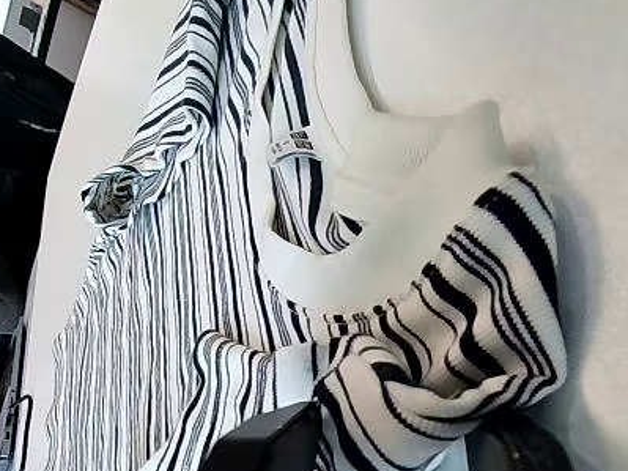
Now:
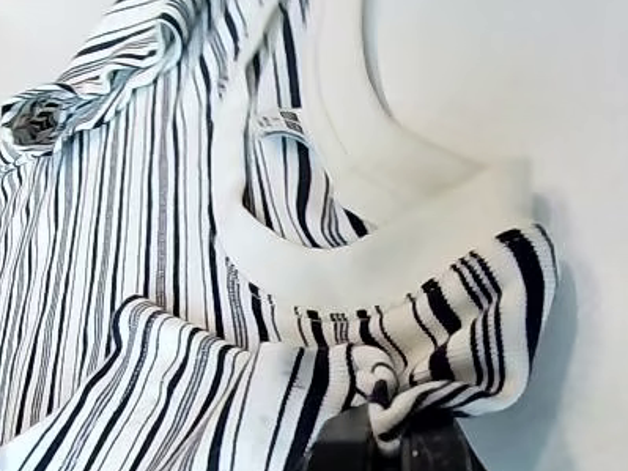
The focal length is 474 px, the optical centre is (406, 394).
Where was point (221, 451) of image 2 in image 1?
hidden
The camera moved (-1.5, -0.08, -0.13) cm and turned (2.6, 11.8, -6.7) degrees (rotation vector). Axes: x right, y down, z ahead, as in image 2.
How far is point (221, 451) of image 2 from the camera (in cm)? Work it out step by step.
Same point in image 1: hidden, so can't triangulate
Depth by eye ≈ 12.9 cm
